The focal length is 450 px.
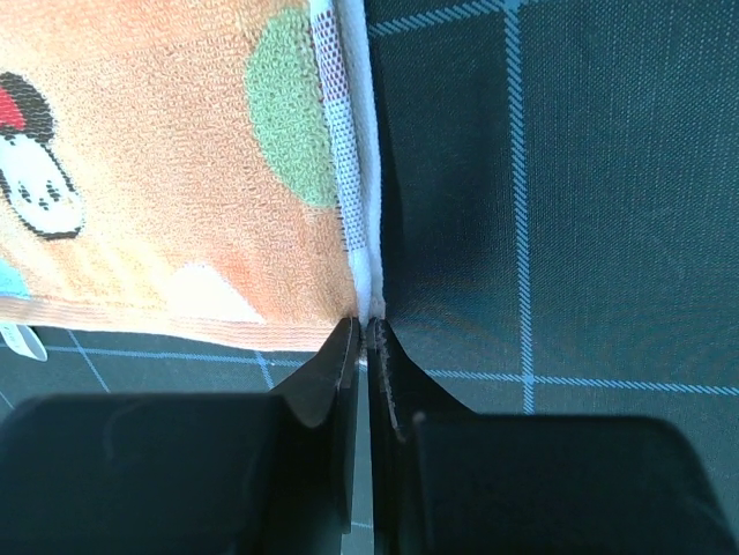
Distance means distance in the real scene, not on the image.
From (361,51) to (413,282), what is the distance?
6.7cm

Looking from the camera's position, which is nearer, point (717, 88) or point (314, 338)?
point (717, 88)

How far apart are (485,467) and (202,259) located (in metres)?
0.144

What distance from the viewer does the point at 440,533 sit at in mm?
33

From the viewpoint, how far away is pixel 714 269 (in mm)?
112

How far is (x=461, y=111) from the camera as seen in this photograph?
0.366 ft

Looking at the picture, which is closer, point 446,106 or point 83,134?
point 446,106

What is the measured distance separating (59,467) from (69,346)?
237 mm

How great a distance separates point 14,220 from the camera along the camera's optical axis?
17.4cm

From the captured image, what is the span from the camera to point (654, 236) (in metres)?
0.113

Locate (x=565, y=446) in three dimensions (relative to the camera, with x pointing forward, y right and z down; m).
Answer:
(0.032, 0.014, 0.012)

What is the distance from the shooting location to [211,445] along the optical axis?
3.2 centimetres

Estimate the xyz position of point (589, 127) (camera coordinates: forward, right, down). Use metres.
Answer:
(0.105, 0.051, -0.035)

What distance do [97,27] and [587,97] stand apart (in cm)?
12.8

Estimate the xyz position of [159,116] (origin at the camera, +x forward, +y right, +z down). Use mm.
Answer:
(132, -62, -47)

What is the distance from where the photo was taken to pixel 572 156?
0.358ft

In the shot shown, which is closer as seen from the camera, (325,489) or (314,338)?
(325,489)

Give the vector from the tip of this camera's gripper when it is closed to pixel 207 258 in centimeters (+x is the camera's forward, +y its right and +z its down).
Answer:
(0.7, -5.4, -2.4)

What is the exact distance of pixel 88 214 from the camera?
0.161 meters

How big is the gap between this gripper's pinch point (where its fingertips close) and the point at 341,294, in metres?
0.014

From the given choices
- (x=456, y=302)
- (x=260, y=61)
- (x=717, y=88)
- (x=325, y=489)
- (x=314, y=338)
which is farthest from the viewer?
(x=314, y=338)

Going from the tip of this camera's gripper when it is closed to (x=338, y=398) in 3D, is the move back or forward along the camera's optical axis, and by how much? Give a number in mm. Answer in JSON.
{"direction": "back", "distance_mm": 63}

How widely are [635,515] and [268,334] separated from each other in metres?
0.150

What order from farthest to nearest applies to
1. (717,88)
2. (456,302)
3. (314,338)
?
1. (314,338)
2. (456,302)
3. (717,88)

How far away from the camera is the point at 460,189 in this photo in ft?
0.400

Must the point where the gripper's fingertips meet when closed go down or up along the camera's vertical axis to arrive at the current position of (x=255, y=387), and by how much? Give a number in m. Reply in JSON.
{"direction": "down", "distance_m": 0.030}

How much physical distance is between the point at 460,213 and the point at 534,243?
0.071ft
